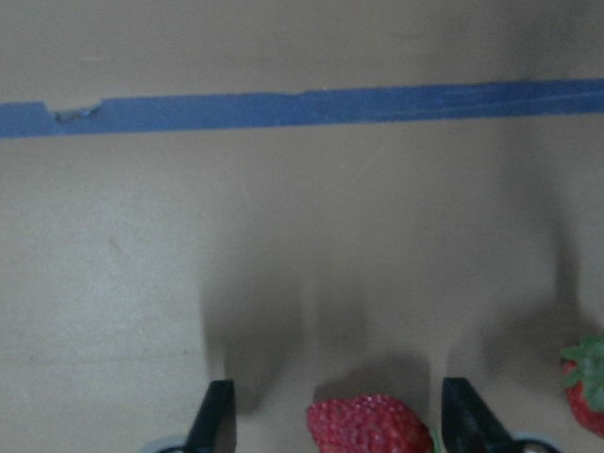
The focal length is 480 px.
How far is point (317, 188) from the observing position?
14.4cm

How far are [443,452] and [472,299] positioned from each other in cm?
5.4

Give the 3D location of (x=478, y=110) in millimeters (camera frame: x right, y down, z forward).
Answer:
(52, -35, 142)

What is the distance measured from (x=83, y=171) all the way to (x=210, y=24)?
57 millimetres

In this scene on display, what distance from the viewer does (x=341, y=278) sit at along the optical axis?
0.488ft

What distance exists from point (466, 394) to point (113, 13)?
0.149 metres

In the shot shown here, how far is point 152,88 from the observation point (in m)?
0.139

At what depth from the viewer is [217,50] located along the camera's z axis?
0.137 metres

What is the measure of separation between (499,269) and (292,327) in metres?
0.068

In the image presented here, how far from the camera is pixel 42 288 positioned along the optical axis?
0.482ft

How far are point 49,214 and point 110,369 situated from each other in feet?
0.171

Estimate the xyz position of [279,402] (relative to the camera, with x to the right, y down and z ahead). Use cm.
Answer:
(-0.7, 5.7, 15.5)

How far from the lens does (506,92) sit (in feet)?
0.462

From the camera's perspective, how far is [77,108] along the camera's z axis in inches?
5.47

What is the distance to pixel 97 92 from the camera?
0.138 metres

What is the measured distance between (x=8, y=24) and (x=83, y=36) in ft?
0.070

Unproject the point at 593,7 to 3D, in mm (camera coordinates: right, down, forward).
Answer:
(84, -63, 138)

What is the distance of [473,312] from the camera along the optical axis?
151 millimetres
